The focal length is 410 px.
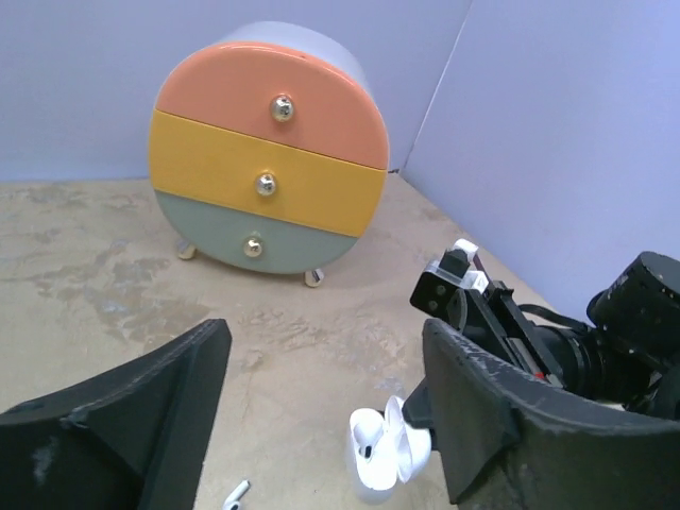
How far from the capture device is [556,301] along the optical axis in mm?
663

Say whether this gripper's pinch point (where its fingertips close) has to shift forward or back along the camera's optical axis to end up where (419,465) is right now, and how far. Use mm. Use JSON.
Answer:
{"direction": "forward", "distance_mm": 59}

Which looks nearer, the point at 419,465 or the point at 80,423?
the point at 80,423

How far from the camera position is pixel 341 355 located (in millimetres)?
437

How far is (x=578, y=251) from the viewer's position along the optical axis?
62.4 centimetres

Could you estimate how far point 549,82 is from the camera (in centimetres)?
62.3

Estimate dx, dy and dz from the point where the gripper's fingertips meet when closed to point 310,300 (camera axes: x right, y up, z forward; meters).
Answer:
(-0.033, -0.024, 0.341)

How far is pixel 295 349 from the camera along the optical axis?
42.6 cm

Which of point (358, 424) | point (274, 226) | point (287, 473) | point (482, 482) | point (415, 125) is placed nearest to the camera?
point (482, 482)

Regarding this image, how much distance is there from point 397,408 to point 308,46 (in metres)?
0.319

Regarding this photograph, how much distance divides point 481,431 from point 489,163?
71.5 centimetres

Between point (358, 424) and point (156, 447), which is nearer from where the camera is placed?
point (156, 447)

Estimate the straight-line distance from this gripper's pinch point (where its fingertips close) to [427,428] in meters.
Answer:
0.111

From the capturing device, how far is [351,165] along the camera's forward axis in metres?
0.396

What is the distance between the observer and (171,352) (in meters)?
0.106

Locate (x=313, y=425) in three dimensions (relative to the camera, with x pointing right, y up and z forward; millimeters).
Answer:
(-28, -147, 364)

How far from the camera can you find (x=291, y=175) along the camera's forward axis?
1.304 ft

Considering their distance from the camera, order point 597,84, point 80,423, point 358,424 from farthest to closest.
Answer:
point 597,84 > point 358,424 > point 80,423

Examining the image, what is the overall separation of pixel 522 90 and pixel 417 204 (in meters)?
0.255

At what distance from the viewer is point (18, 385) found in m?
0.318

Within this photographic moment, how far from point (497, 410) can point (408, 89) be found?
0.780m

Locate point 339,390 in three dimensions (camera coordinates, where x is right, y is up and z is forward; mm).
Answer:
(-6, -128, 402)

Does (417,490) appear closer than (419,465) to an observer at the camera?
No

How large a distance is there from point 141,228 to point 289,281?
0.191 meters

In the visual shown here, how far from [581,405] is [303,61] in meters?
0.341

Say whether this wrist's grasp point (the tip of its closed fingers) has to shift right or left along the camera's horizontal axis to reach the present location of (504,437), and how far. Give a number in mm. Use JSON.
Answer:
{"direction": "right", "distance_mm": 37}

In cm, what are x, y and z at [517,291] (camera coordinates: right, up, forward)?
(27.1, -5.2, 64.8)
